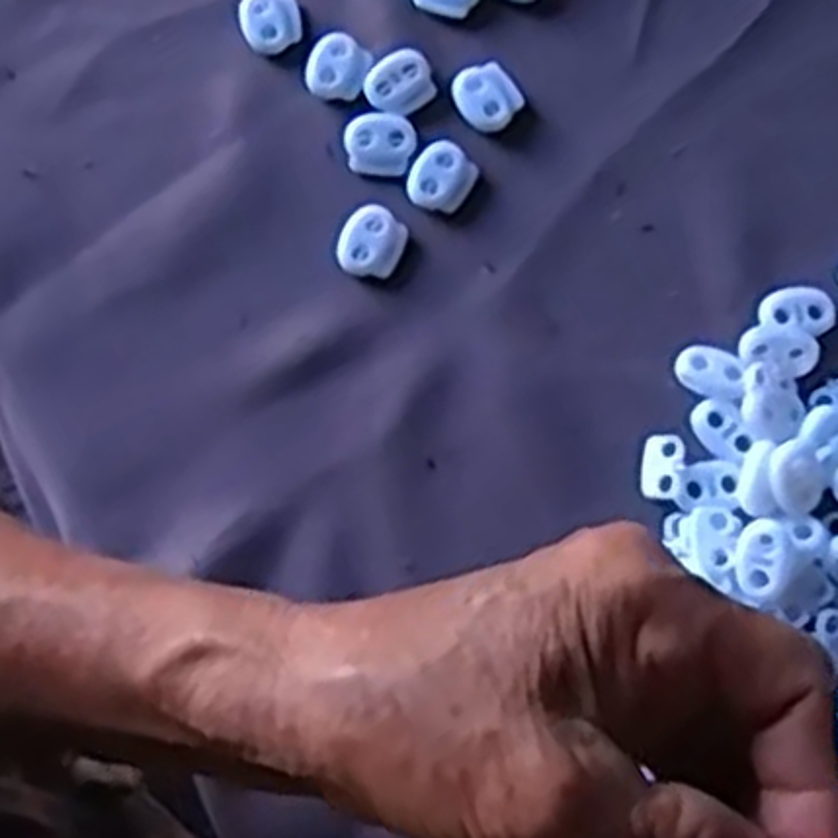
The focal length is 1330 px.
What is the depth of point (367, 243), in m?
0.404
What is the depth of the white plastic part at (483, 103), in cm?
41.9
